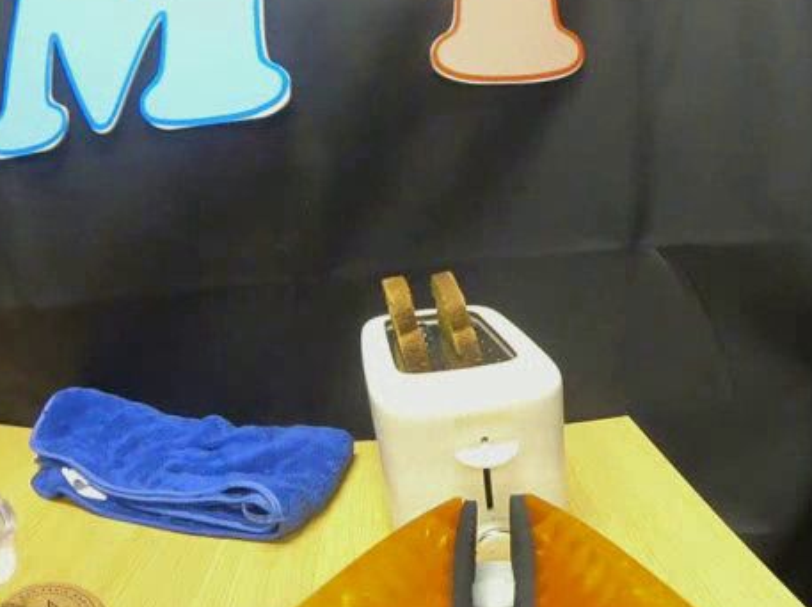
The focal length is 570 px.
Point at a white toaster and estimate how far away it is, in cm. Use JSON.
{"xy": [462, 417], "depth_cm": 33.3}
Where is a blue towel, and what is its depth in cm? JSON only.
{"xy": [210, 476], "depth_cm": 43.9}
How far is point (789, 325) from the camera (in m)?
0.536
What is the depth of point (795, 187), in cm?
51.7
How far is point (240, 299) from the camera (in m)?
0.528
